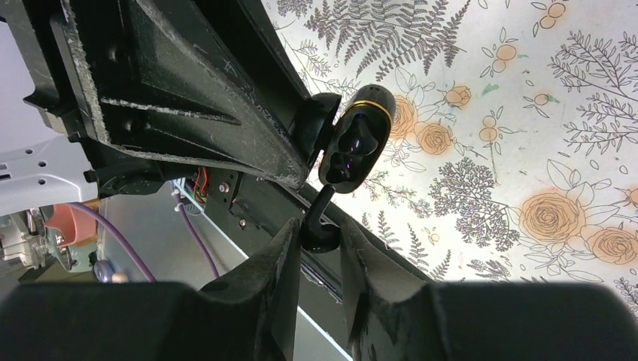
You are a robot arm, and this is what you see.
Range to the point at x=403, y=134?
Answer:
Somewhere near 12 inches.
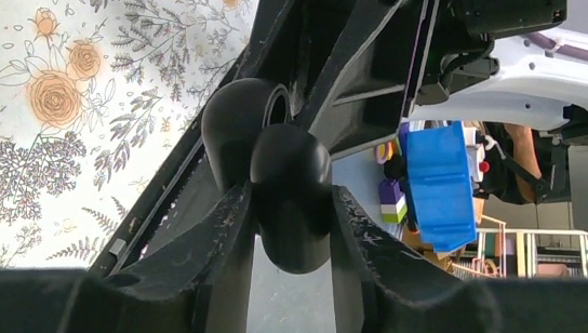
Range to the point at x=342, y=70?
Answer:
Somewhere near 6 inches.
